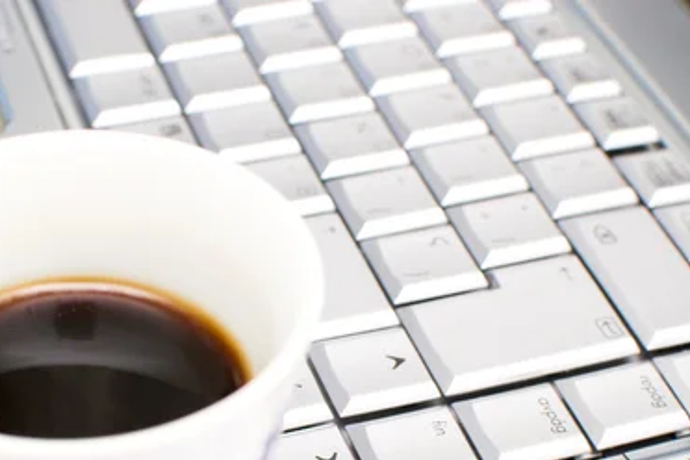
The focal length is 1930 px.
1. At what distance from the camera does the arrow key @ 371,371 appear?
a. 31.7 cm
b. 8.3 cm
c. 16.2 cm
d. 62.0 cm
a. 31.7 cm
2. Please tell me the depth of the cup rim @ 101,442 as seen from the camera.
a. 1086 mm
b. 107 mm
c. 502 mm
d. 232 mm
d. 232 mm
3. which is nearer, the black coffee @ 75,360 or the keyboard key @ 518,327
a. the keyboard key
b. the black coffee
b. the black coffee
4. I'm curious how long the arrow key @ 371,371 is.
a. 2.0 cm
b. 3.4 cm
a. 2.0 cm
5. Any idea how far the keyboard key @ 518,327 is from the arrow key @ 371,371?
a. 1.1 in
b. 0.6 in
a. 1.1 in
